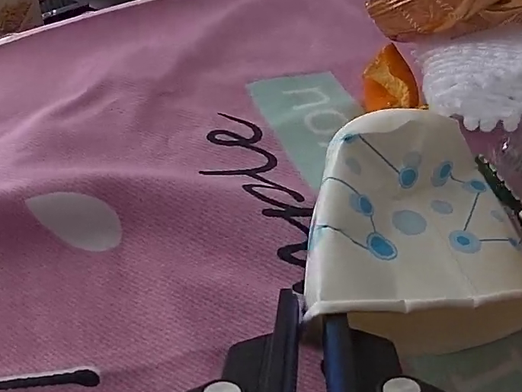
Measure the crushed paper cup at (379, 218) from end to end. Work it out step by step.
Actual span ≈ 8.1 cm
Endpoints: (333, 137), (455, 350)
Span in the image = √((455 − 333)² + (350 − 137)²) = 245 px
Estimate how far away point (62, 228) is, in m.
0.172
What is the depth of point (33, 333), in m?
0.140
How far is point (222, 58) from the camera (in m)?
0.272
